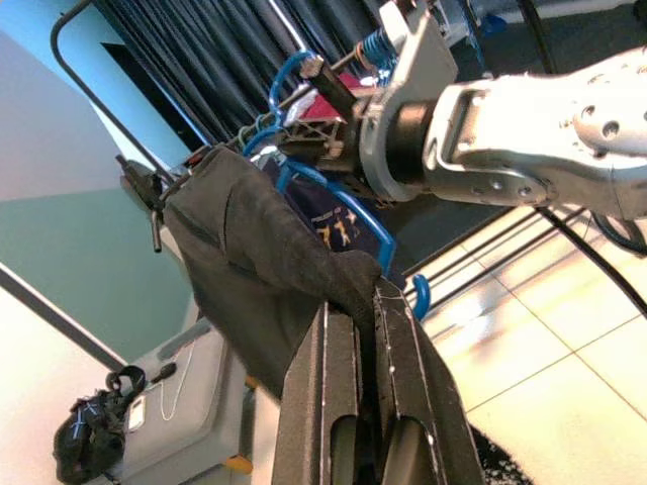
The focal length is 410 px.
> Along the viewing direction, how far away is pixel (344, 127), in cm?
22.3
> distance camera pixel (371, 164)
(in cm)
21.3
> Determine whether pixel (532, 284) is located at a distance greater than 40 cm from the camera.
yes
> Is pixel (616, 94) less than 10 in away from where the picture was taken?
yes
